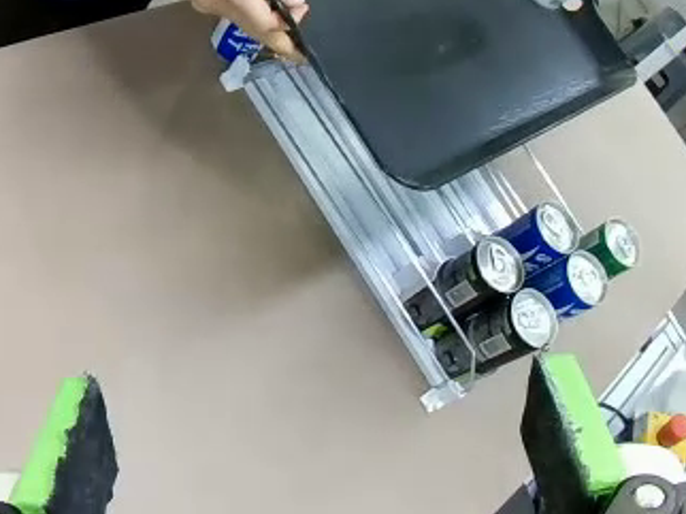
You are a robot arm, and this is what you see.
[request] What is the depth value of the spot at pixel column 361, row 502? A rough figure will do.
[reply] 0.64 m
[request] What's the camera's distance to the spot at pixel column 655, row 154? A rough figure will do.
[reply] 1.09 m
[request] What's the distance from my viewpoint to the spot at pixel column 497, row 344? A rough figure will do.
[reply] 0.65 m
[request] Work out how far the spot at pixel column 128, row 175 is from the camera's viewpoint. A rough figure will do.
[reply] 0.65 m
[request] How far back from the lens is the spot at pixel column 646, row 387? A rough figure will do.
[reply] 1.10 m
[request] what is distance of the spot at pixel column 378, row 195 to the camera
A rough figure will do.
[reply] 0.77 m
